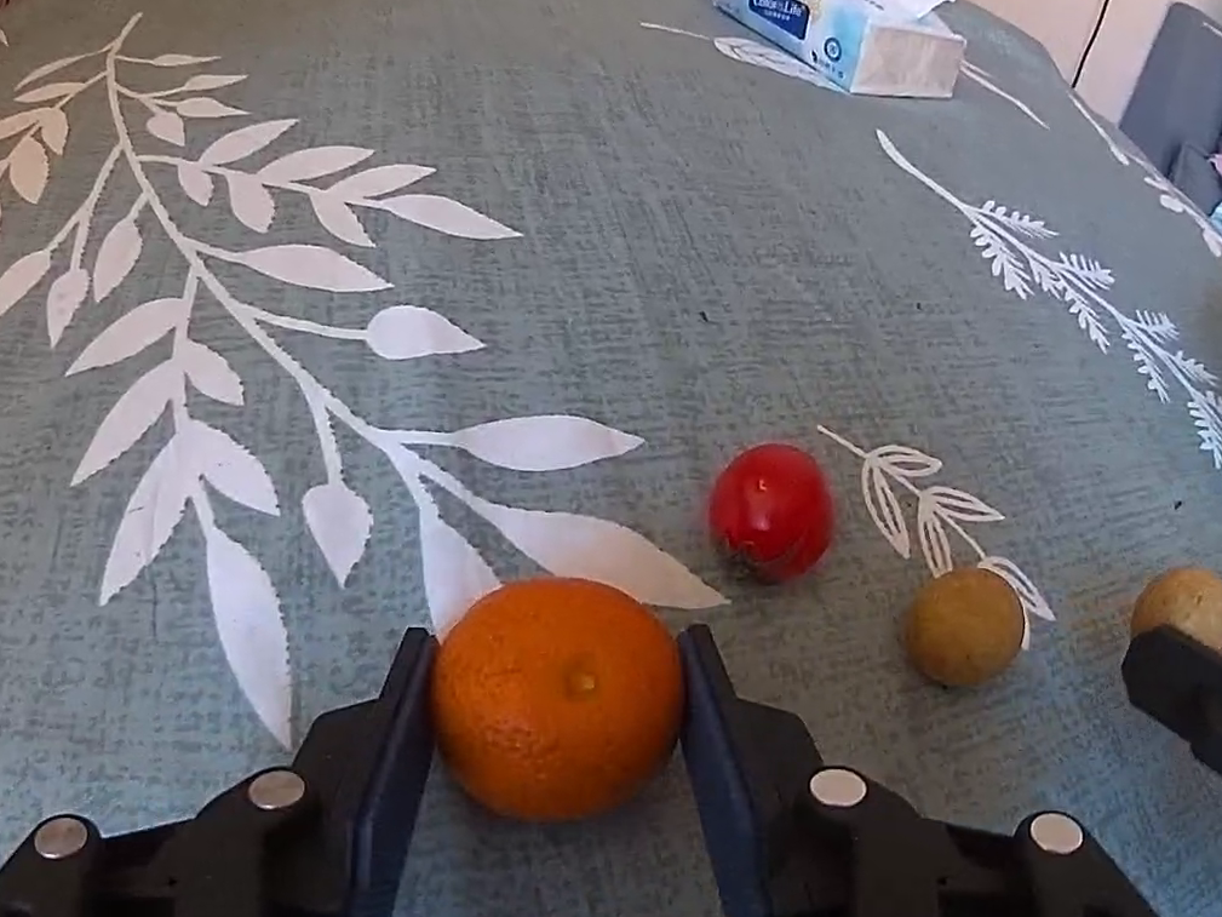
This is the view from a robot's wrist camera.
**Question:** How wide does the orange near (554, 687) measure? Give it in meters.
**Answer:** It measures about 0.037 m.

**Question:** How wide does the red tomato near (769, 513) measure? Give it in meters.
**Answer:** It measures about 0.026 m.

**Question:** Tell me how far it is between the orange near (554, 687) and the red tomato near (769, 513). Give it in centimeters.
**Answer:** About 6.1 cm.

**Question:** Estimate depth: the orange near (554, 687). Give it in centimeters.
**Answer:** It's about 9.8 cm away.

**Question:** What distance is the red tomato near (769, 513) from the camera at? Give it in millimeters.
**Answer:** It's about 139 mm away.

